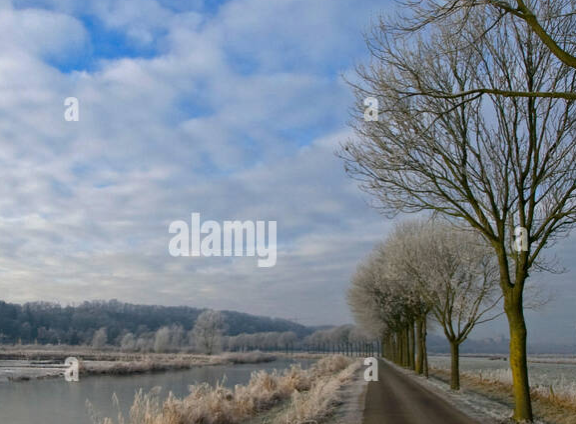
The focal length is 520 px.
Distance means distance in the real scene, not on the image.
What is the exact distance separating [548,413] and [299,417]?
8.78 meters

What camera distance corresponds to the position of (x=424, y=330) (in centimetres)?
4197

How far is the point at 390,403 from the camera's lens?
716 inches

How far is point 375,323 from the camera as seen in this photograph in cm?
6673

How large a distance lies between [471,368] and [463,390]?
30.9m

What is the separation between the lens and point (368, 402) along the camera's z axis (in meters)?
18.5

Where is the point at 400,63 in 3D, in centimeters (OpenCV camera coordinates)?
(262, -348, 1397)

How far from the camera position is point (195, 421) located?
1340 centimetres

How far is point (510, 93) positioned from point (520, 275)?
622 cm

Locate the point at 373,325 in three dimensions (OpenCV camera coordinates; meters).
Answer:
(10.67, 15.04, 68.17)

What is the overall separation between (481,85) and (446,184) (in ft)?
8.76

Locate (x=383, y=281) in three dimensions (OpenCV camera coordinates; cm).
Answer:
(750, 596, 4362)

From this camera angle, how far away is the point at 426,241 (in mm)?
31292

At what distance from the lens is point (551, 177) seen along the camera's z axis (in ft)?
50.8

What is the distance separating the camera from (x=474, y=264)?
2909cm

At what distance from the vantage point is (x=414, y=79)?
13.7 meters
